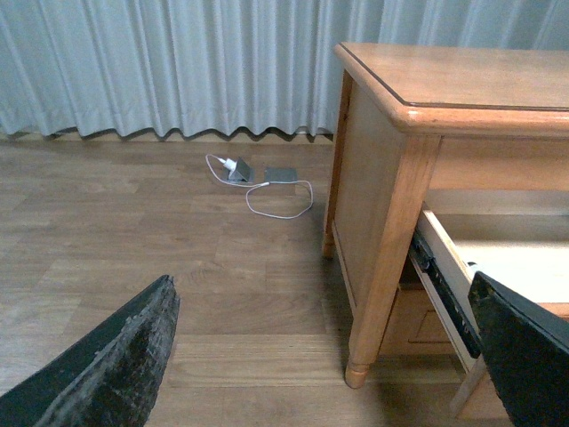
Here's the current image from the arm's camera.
deeper object, the point at (486, 32) vs the point at (320, 279)	The point at (486, 32)
the point at (428, 28) range from camera	1.38 metres
depth to the point at (203, 62)	1.45 metres
range the point at (203, 62) to the point at (175, 192)	0.60 metres
camera range to the point at (218, 97)	1.54 metres
the point at (175, 192) depth estimate	1.22 metres
est. distance the point at (218, 97) to the point at (486, 32)	1.11 metres
